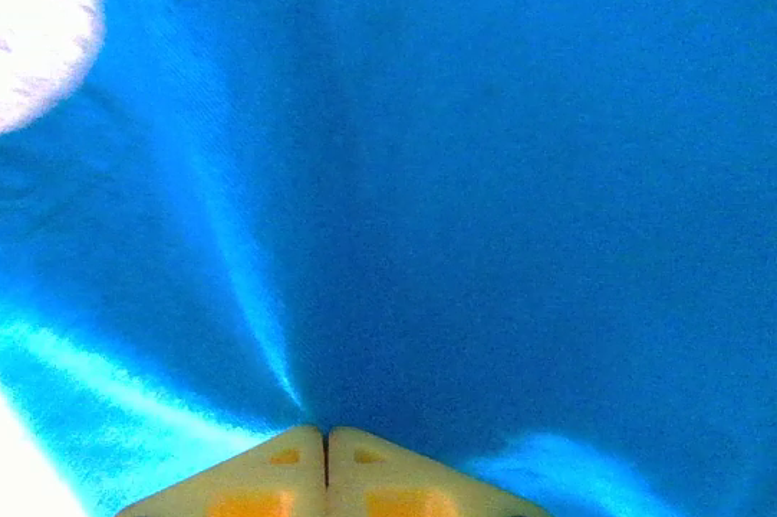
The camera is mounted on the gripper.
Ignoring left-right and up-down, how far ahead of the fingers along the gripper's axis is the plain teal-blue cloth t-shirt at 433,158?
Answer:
Estimated 38mm.
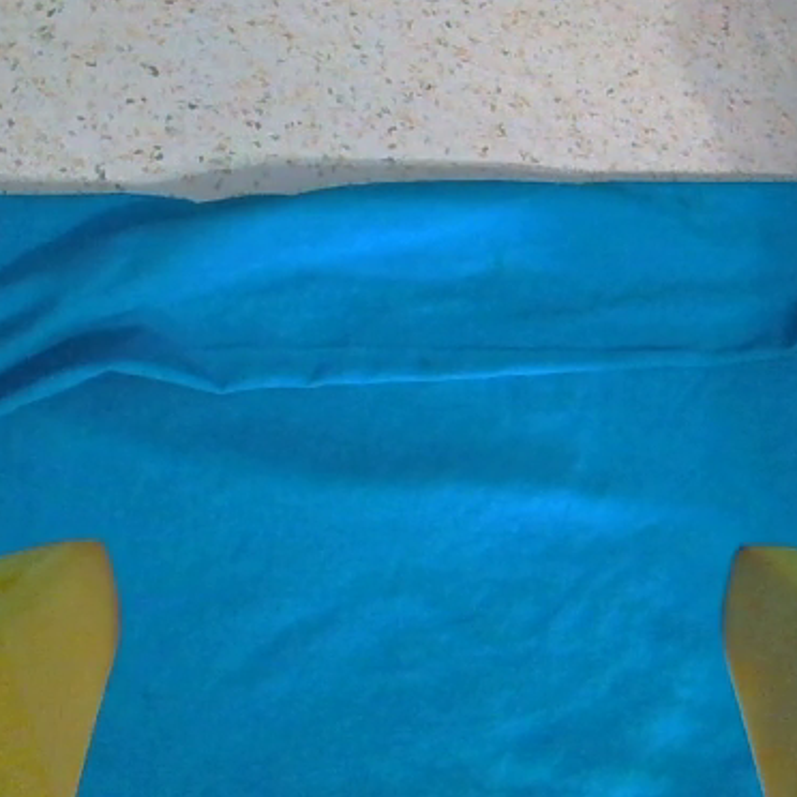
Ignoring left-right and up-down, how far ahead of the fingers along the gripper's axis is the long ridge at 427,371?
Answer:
Estimated 186mm.
